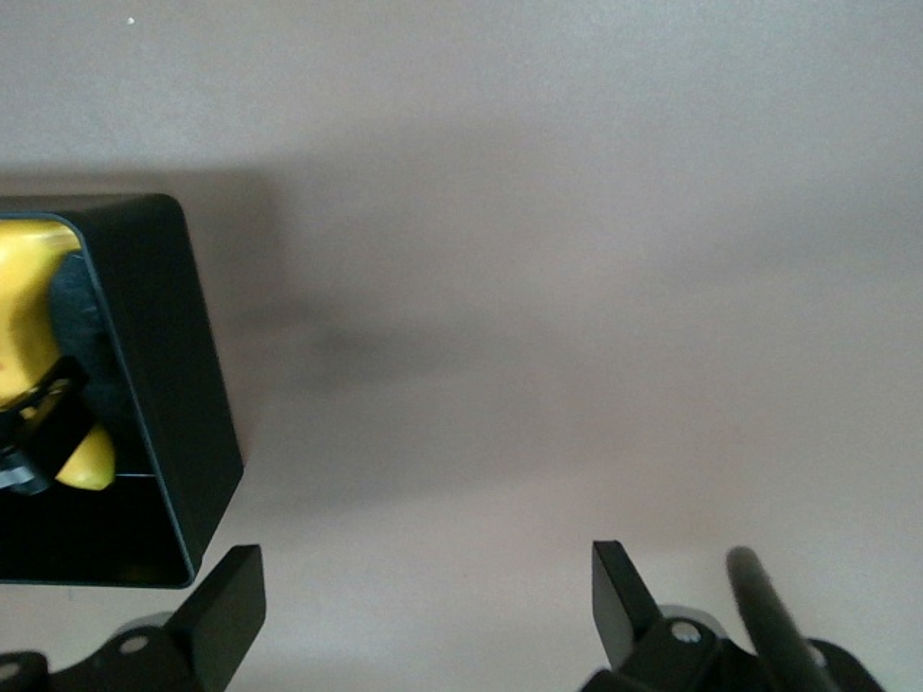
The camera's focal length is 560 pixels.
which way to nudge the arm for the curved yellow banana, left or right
left
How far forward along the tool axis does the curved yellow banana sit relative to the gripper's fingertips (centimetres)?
13.3
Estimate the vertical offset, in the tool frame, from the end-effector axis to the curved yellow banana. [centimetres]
up 9.8
